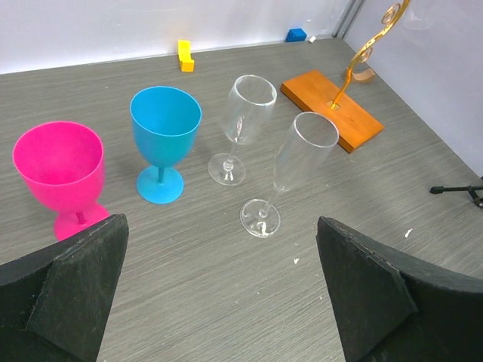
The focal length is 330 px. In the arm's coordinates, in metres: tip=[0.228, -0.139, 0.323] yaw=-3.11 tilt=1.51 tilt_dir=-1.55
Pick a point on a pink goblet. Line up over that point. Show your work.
Pink goblet: at (56, 154)
Spot straight below the gripper: (171, 346)
Error right in the image ≈ -0.158 m
Error up in the image ≈ 0.175 m
Image right, in the arm's axes = (cos(yaw), sin(yaw)) = (cos(-3.11), sin(-3.11)) = (-1.000, -0.032)
Image up, in the arm's axes = (-sin(yaw), cos(yaw)) = (0.032, -1.000)
Move = error right * image right + error up * image up = -0.158 * (-1.000, -0.032) + 0.175 * (0.032, -1.000) = (0.164, -0.170) m
Target = tip + move = (0.228, -0.139) + (0.164, -0.170) = (0.392, -0.309) m
Distance to move = sqrt(0.164^2 + (-0.170)^2) = 0.236 m
Lined up to begin with (within 0.02 m)? 0.236 >= 0.02, so no
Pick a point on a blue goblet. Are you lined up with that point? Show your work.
Blue goblet: at (166, 112)
Spot straight below the gripper: (171, 346)
Error right in the image ≈ -0.042 m
Error up in the image ≈ 0.261 m
Image right, in the arm's axes = (cos(yaw), sin(yaw)) = (cos(-3.11), sin(-3.11)) = (-1.000, -0.032)
Image up, in the arm's axes = (-sin(yaw), cos(yaw)) = (0.032, -1.000)
Move = error right * image right + error up * image up = -0.042 * (-1.000, -0.032) + 0.261 * (0.032, -1.000) = (0.050, -0.260) m
Target = tip + move = (0.228, -0.139) + (0.050, -0.260) = (0.278, -0.399) m
Distance to move = sqrt(0.050^2 + (-0.260)^2) = 0.265 m
Lined up (within 0.02 m)? 0.265 >= 0.02, so no
